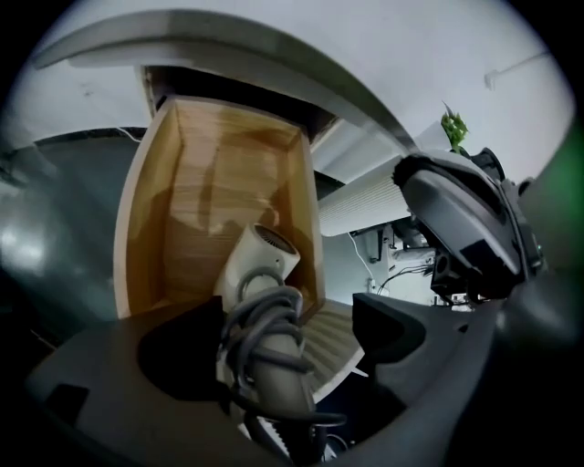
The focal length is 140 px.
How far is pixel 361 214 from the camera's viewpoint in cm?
71.1

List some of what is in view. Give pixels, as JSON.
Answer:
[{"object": "drawer", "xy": [151, 214]}, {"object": "hair dryer", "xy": [262, 264]}, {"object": "cord", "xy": [266, 322]}, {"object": "white table", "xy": [383, 56]}]
